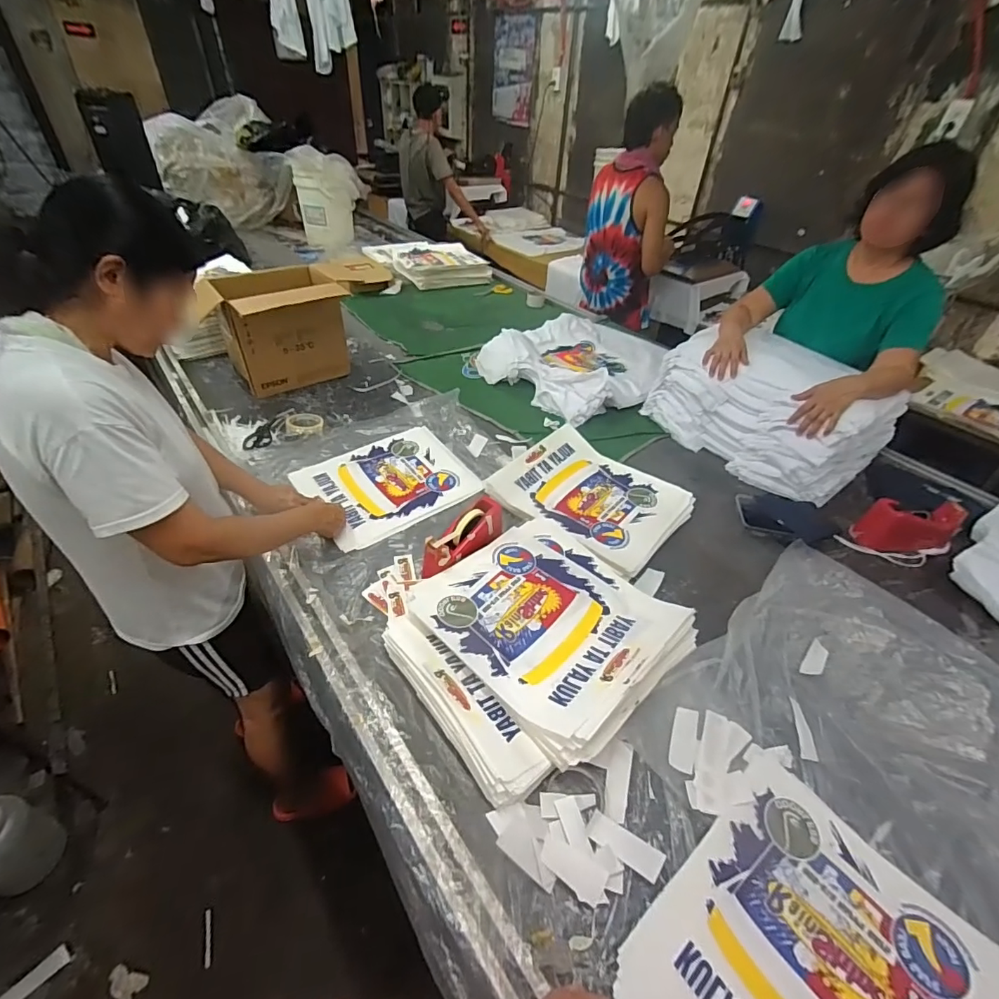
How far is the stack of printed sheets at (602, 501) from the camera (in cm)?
112.1
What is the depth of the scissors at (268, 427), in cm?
130.2
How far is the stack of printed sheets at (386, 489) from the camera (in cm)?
116.1
